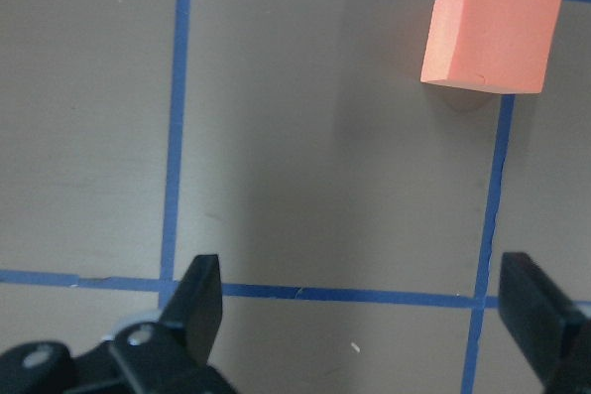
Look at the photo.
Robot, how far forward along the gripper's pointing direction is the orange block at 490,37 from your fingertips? Roughly 14.5 centimetres
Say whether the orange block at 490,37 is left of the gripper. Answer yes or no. No
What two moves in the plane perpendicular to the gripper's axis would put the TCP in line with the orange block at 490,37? 8.6 centimetres right; 8.3 centimetres up
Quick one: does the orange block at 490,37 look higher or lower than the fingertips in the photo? Higher
